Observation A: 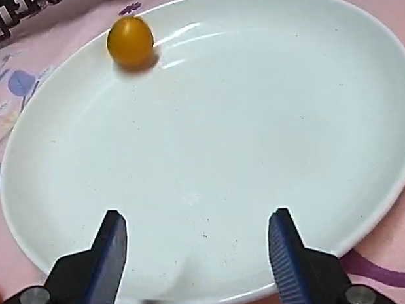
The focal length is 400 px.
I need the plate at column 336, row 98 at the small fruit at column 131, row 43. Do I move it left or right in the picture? left
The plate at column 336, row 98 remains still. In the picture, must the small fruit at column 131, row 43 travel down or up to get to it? down
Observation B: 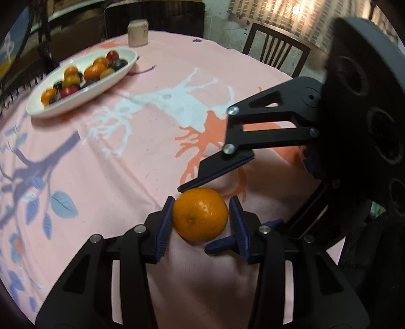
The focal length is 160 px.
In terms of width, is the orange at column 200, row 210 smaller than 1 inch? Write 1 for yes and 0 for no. 0
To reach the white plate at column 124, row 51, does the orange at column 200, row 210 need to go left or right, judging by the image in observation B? left
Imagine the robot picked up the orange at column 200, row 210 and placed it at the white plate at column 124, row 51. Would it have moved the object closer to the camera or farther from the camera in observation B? farther
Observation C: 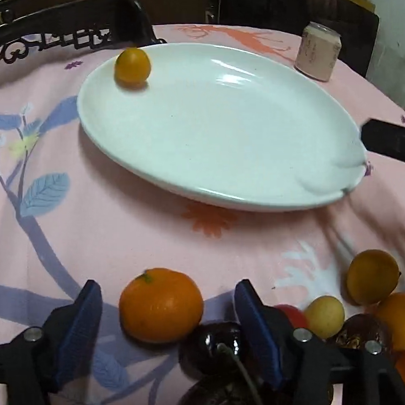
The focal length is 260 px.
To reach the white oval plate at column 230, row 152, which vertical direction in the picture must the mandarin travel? up
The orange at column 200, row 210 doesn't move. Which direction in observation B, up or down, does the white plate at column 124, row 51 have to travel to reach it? down
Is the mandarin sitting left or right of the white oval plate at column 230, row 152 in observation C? left
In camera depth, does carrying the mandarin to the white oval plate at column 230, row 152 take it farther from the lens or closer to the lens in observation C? farther
